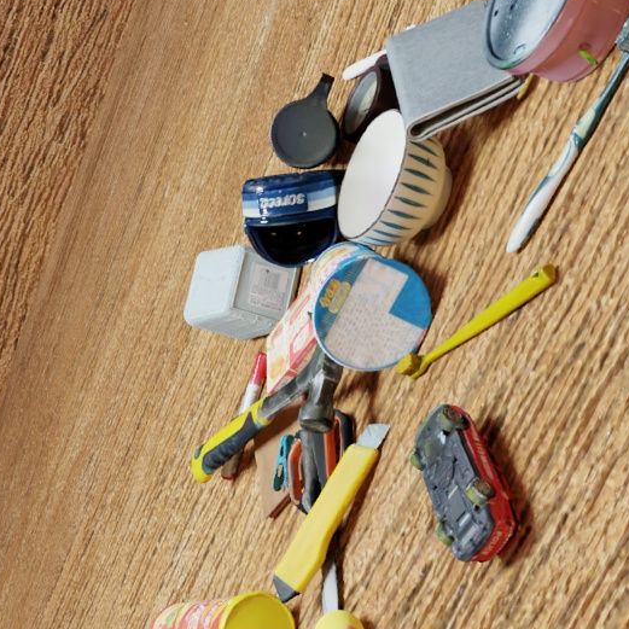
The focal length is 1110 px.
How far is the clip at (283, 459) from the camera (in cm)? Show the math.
Edge pixels: (285, 435), (280, 491)
Real size parallel to the image plane ~ 5.3 cm
Size in the image = sqrt((285 - 280)**2 + (491 - 435)**2) = 56 px
Distance = focal length * real size / size in the image = 1110 * 5.3 / 56 = 105.1 cm
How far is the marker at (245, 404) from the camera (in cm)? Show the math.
Edge pixels: (264, 353), (225, 479)
Real size parallel to the image plane ~ 14.5 cm
Size in the image = sqrt((264 - 225)**2 + (479 - 353)**2) = 132 px
Distance = focal length * real size / size in the image = 1110 * 14.5 / 132 = 121.9 cm
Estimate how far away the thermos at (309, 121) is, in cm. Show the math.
Edge pixels: (322, 74), (321, 164)
Real size parallel to the image plane ~ 8.9 cm
Size in the image = sqrt((322 - 321)**2 + (164 - 74)**2) = 90 px
Distance = focal length * real size / size in the image = 1110 * 8.9 / 90 = 109.8 cm
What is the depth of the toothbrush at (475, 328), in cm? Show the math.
Edge pixels: (399, 374), (556, 270)
Real size parallel to the image plane ~ 14.1 cm
Size in the image = sqrt((556 - 399)**2 + (374 - 270)**2) = 188 px
Distance = focal length * real size / size in the image = 1110 * 14.1 / 188 = 83.2 cm
